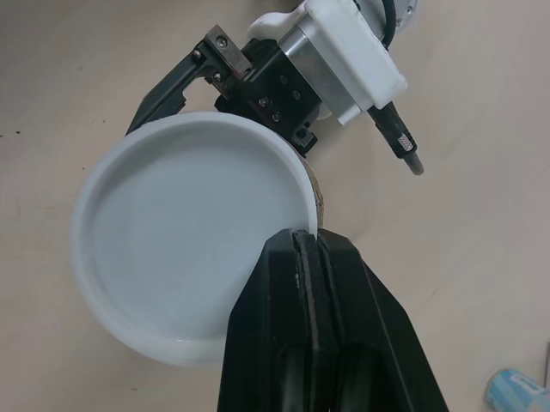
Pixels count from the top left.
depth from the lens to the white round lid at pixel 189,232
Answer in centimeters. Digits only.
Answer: 10.2
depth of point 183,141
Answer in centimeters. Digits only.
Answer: 9.4
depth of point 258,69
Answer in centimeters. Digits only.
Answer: 14.5
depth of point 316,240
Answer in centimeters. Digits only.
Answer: 8.5
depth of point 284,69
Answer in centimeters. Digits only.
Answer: 14.7
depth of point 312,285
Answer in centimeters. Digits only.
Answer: 6.7
